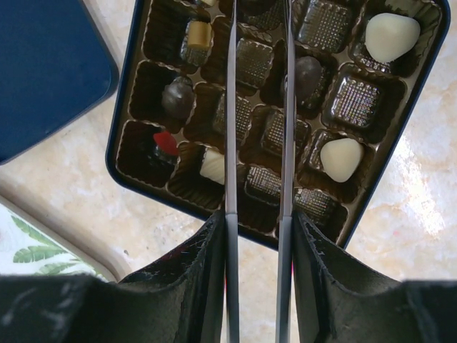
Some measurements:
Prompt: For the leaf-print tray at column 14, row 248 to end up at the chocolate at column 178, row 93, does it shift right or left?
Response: right

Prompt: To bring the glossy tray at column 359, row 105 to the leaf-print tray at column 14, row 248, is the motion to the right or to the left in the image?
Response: left

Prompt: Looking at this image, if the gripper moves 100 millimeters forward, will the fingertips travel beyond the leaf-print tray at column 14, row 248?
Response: yes

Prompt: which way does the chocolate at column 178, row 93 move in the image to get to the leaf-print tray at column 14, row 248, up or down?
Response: down

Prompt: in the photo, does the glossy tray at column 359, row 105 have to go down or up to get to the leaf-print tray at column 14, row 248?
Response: down

